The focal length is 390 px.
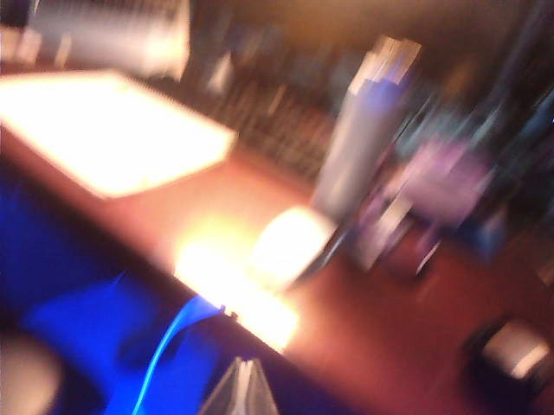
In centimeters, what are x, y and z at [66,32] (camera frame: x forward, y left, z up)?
(82.1, 45.4, 36.7)

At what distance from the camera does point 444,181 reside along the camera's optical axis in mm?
560

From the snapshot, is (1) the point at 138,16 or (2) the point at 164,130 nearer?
(2) the point at 164,130

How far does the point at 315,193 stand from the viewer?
21.43 inches

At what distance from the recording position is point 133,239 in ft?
1.306

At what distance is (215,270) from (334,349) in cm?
13.6

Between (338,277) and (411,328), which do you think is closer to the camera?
(411,328)

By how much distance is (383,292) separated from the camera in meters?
0.427

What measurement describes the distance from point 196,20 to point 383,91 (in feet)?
2.051

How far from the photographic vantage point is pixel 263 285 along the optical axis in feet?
1.271

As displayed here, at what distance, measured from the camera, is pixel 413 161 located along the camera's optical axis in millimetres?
576

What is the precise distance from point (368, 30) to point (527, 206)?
1.501 ft

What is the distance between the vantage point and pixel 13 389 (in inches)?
11.88

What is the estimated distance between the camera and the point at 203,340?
380mm

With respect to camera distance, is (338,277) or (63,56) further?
(63,56)

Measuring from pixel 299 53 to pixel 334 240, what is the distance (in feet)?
1.721

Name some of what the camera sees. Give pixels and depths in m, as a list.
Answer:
- cap (512, 359): 0.327 m

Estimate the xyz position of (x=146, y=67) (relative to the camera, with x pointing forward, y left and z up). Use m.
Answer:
(0.889, 0.310, 0.317)
